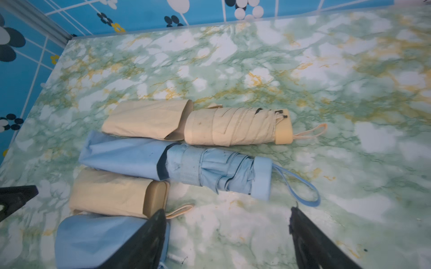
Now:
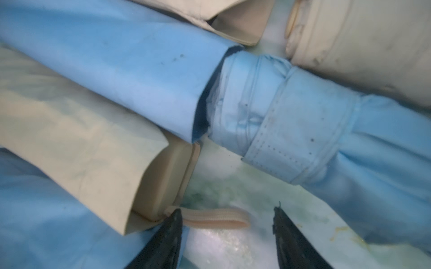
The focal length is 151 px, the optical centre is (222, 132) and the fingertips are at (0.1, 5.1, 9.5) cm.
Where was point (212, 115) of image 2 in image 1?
[167, 169]
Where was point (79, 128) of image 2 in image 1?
[122, 186]
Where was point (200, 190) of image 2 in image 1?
[173, 205]
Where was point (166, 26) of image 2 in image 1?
[148, 144]
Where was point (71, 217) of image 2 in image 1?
[119, 224]
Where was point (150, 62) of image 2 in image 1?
[142, 158]
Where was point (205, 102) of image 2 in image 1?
[164, 165]
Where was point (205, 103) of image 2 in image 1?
[165, 166]
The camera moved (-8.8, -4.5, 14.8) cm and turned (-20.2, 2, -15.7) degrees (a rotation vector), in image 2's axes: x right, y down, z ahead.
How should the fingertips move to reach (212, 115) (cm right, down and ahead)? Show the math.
In image 1: (167, 169)
Lens distortion: small
Corrected for the turn = (167, 169) rotated by (20.2, -2, 15.7) degrees = (161, 99)
Disparity in x = 161 - 212 = -51 px
Pixels from centre = 161 - 222 = -61 px
Depth = (focal length * move right - pixels from centre * move ahead) / disparity = (151 * (-8.8) - (-61) * 14.8) / (-51) = (-1328.8 - (-902.8)) / (-51) = -426 / (-51) = 8.4 cm
Right of the camera = (x - centre x) * depth / focal length = (212 - 222) * 8.4 / 151 = -0.6 cm
Down from the camera = (y - centre y) * depth / focal length = (115 - 132) * 8.4 / 151 = -0.9 cm
Offset = (right, down, depth) - fingertips = (-0.6, -0.9, 8.4) - (0.1, 5.1, 9.5) = (-0.7, -6.0, -1.1) cm
Between the fingers? no
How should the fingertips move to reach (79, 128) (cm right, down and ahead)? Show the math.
In image 1: (122, 186)
Lens distortion: small
Corrected for the turn = (122, 186) rotated by (20.2, -2, 15.7) degrees = (114, 103)
Disparity in x = 114 - 79 = 35 px
Pixels from centre = 114 - 222 = -108 px
Depth = (focal length * move right - pixels from centre * move ahead) / disparity = (151 * (-8.8) - (-108) * 14.8) / 35 = (-1328.8 - (-1598.4)) / 35 = 269.6 / 35 = 7.7 cm
Right of the camera = (x - centre x) * depth / focal length = (79 - 222) * 7.7 / 151 = -7.3 cm
Down from the camera = (y - centre y) * depth / focal length = (128 - 132) * 7.7 / 151 = -0.2 cm
Offset = (right, down, depth) - fingertips = (-7.3, -0.2, 7.7) - (0.1, 5.1, 9.5) = (-7.4, -5.3, -1.8) cm
Between the fingers? no
